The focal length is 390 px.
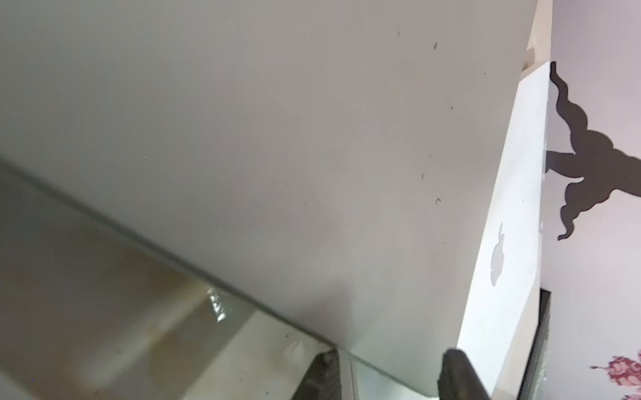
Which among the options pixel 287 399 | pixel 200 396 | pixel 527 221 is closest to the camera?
pixel 200 396

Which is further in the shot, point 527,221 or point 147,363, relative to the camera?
point 527,221

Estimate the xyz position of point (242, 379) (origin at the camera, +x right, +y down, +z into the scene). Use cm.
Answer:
(-1.7, 4.0, 10.4)

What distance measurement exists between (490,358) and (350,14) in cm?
27.4

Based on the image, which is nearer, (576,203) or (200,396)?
(200,396)

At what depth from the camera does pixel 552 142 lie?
0.505 meters

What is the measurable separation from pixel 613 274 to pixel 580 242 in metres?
0.064

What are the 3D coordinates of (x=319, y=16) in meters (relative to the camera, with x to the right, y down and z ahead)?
(0.000, -0.037, 0.083)

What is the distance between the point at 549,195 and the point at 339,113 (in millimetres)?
561

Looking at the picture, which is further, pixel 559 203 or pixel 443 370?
pixel 559 203

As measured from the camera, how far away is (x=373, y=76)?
102 mm

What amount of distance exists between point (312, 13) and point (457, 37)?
88 mm

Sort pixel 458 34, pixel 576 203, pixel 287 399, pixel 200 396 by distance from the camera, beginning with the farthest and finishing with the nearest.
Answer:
pixel 576 203, pixel 458 34, pixel 287 399, pixel 200 396

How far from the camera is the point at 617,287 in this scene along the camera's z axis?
21.43 inches

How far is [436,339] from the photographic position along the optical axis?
0.168 m

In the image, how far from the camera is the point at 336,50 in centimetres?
8.9

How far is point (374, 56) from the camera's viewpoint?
101 mm

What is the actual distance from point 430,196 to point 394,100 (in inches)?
1.71

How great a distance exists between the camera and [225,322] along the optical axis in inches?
3.79

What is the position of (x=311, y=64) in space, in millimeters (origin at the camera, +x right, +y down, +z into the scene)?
(-1, -27, 83)

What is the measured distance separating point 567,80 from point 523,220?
254 mm

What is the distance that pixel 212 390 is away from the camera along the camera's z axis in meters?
0.096

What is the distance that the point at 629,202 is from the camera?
1.574 feet
